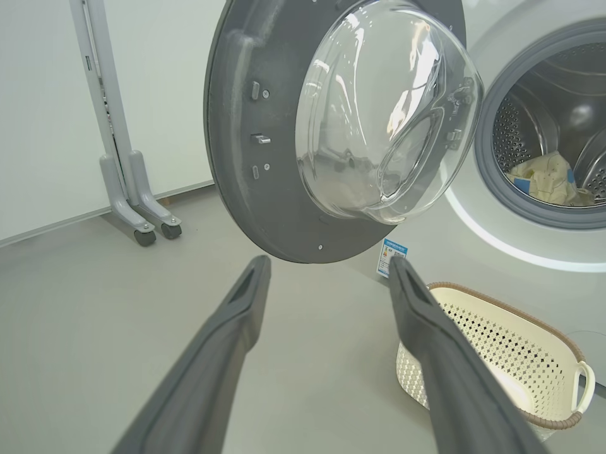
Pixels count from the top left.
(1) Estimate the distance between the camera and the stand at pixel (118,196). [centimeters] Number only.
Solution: 107.7
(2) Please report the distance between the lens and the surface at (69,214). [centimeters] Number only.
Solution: 100.9
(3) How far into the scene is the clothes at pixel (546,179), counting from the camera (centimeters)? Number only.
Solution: 63.1
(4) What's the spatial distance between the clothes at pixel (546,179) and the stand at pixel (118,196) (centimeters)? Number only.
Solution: 123.8
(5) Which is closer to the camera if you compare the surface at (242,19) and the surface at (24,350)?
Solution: surface at (242,19)
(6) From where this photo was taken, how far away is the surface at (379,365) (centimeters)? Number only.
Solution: 62.6
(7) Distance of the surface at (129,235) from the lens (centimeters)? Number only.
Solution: 105.0
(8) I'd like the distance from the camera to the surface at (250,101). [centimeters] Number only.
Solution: 30.0
